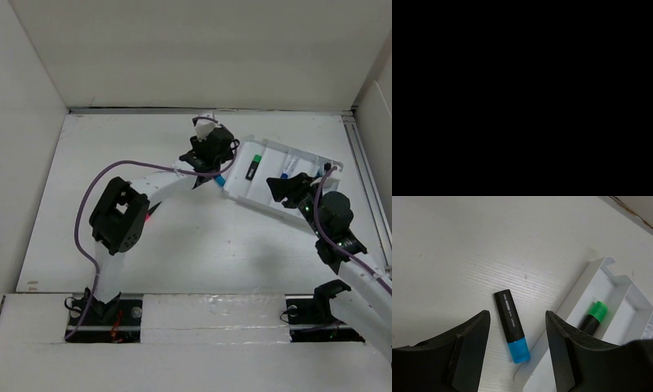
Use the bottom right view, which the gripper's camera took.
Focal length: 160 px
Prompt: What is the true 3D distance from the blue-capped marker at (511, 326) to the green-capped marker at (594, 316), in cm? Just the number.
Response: 15.0

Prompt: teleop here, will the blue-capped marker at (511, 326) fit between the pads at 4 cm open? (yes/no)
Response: Yes.

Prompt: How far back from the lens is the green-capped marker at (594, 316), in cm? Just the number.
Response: 27.5

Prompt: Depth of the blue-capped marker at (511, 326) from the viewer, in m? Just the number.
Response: 0.220

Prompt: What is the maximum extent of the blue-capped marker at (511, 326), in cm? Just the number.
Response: 10.2

